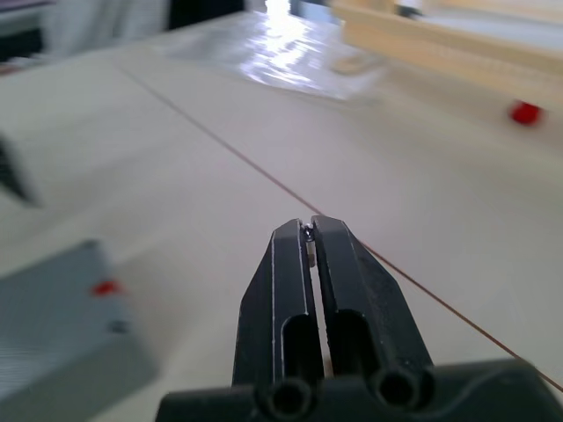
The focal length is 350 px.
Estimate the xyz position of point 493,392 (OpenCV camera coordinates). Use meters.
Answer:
(0.029, 0.025, 0.046)

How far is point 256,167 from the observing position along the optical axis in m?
0.340

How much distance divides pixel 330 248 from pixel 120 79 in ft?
1.720

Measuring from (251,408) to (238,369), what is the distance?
0.037 feet

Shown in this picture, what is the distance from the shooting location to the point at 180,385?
0.621 feet

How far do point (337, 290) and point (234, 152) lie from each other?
12.15 inches

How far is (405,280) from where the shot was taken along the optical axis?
9.41 inches

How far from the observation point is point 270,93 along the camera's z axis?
0.457 m

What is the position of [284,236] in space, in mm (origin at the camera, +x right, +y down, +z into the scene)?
(1, 6, 84)

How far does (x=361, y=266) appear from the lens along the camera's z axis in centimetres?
7.1

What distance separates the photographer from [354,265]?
71mm

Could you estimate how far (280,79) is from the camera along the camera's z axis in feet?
1.593

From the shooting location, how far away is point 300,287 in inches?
2.68

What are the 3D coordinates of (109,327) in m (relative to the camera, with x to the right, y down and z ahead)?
(-0.080, 0.054, 0.158)

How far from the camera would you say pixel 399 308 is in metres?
0.064

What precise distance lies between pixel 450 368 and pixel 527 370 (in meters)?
0.010
